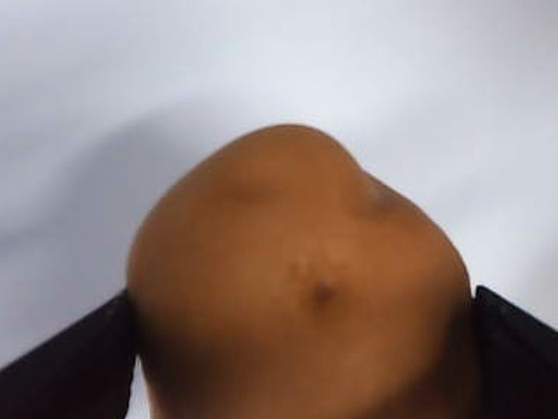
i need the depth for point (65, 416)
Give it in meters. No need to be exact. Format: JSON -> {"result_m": 0.10}
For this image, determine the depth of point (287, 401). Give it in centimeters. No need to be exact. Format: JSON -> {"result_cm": 11}
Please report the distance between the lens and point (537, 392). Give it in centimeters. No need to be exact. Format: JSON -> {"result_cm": 10}
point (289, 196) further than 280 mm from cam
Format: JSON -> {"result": false}
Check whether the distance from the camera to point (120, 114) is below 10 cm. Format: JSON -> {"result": false}
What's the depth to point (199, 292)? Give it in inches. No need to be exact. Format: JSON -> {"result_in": 4}
